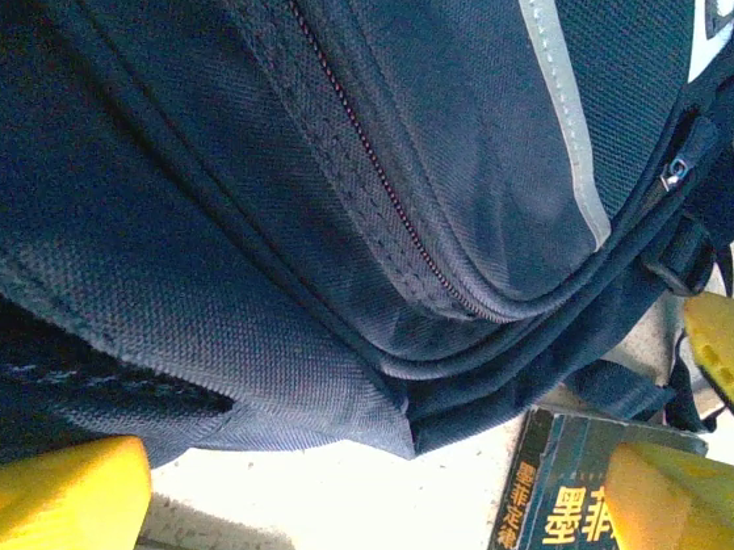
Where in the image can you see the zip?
[382,202]

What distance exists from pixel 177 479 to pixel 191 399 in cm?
5.9

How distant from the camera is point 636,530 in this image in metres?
0.083

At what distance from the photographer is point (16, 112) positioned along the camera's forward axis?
6.8cm

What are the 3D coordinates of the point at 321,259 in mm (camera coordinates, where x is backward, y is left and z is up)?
(-99, 9, 3)

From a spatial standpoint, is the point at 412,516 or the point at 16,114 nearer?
the point at 16,114

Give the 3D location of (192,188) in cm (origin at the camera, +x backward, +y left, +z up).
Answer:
(-8.2, 2.8, 1.4)

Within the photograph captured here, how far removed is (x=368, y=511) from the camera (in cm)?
18.2

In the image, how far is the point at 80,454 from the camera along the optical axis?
8.1cm

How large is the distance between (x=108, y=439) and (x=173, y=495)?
2.48 inches

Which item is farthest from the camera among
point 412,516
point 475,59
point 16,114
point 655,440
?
point 655,440

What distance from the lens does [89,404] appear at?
85 millimetres

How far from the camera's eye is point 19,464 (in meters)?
0.078

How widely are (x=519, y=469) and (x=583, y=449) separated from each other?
0.034m

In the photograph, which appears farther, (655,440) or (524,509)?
(655,440)

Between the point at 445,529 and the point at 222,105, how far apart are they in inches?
7.53

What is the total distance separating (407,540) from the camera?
196mm

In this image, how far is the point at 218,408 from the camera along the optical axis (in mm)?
98
